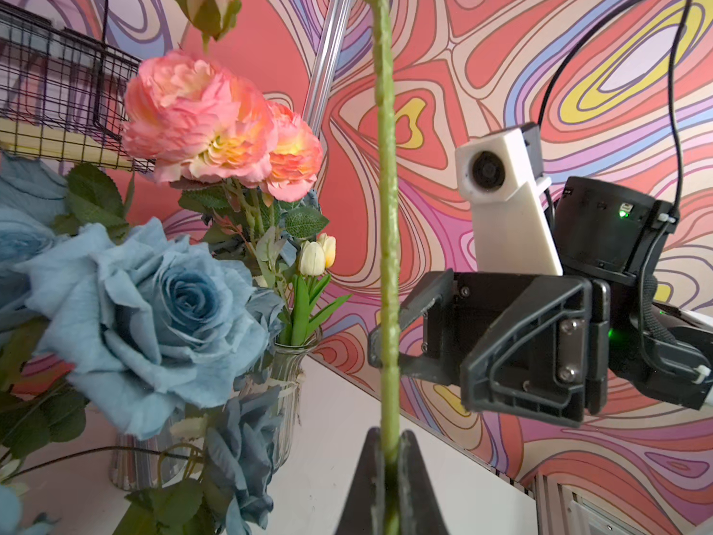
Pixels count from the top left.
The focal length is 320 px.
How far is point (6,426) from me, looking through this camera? 21.3 cm
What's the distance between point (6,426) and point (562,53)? 77.0 cm
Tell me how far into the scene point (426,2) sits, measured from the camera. 61.6 cm
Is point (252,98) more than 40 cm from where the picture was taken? no
